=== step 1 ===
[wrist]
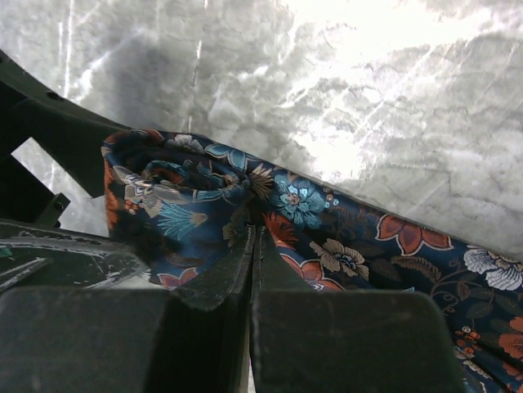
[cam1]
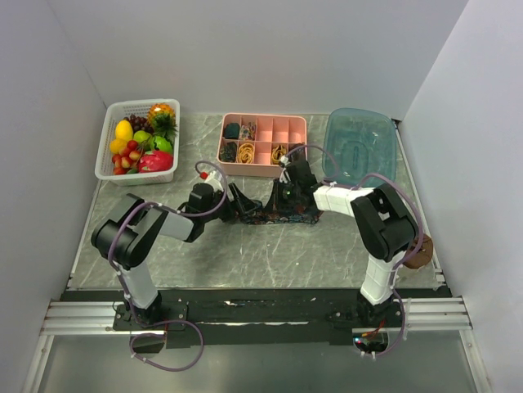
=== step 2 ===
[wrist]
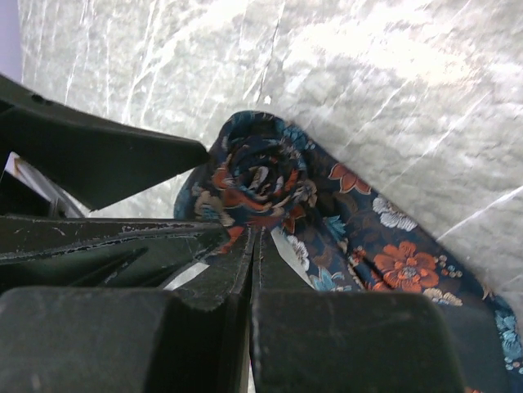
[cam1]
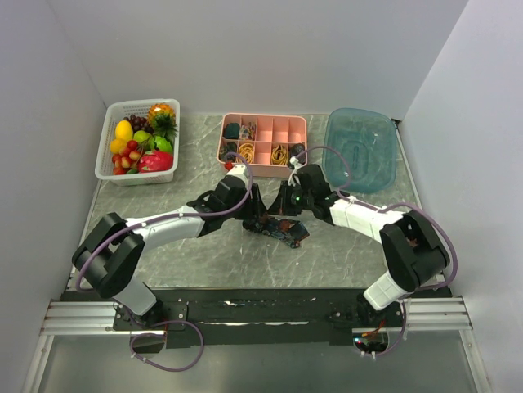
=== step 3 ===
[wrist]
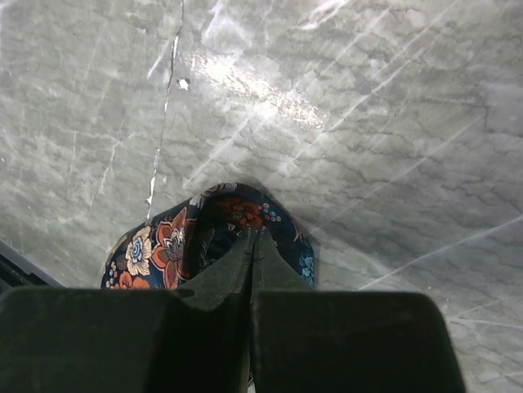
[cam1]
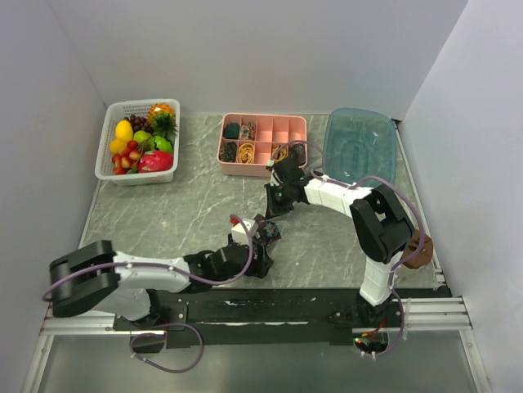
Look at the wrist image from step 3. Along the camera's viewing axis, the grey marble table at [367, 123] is 0.133 meters out.
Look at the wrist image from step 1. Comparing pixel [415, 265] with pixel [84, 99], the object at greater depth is pixel [84, 99].
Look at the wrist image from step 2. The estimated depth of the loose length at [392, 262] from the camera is 0.182 meters.
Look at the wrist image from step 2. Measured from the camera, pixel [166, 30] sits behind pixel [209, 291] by 0.206 meters.
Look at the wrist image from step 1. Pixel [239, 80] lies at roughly 0.158 meters from the camera.
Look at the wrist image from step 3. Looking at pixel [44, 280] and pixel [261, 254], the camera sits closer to pixel [261, 254].
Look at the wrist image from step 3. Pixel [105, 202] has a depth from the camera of 0.232 meters.
